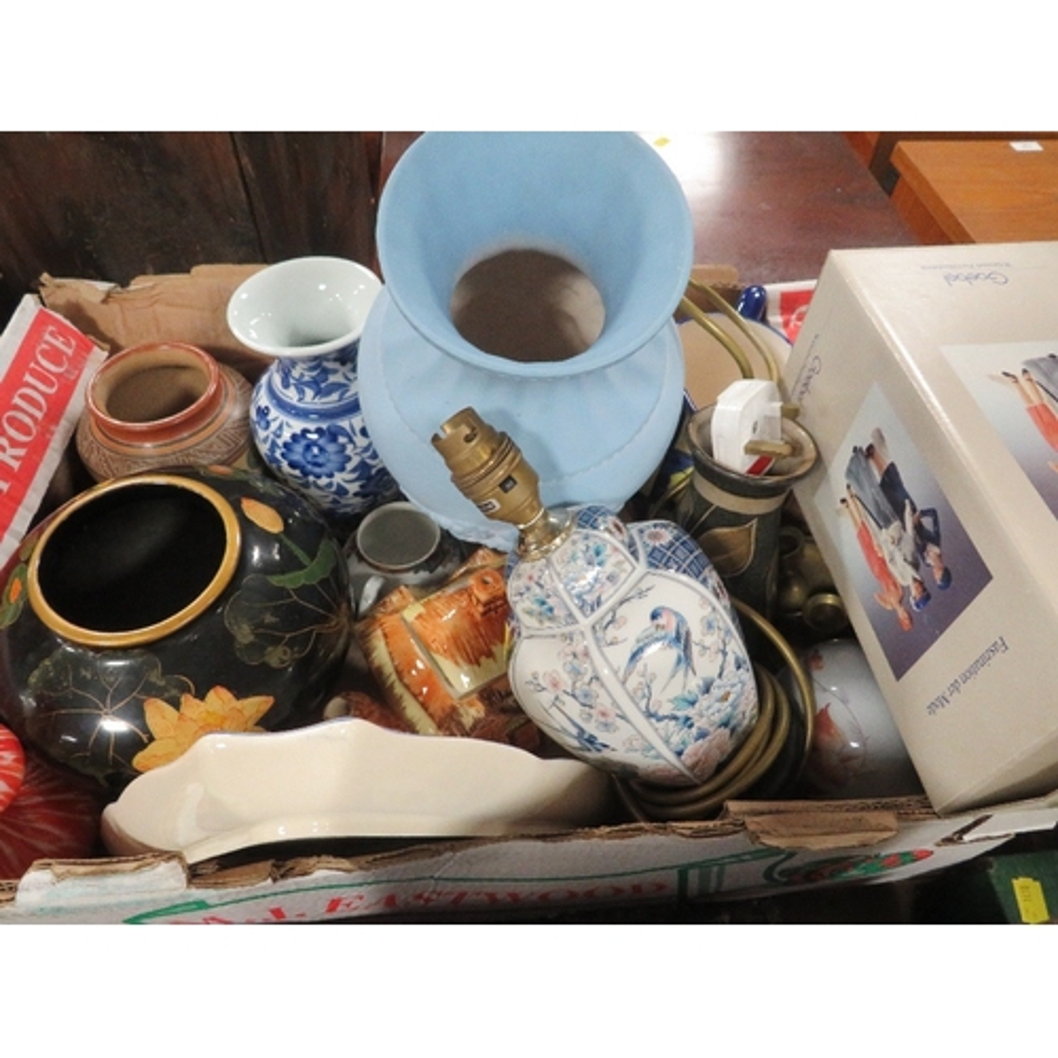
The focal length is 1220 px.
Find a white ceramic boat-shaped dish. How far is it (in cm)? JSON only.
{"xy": [348, 790], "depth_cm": 60.6}
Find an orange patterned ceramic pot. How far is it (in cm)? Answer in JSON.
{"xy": [163, 411], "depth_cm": 81.3}
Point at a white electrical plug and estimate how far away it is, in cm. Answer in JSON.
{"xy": [748, 424], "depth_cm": 67.9}
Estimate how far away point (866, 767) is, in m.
0.702
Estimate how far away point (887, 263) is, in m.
0.675
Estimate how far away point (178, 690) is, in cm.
62.2
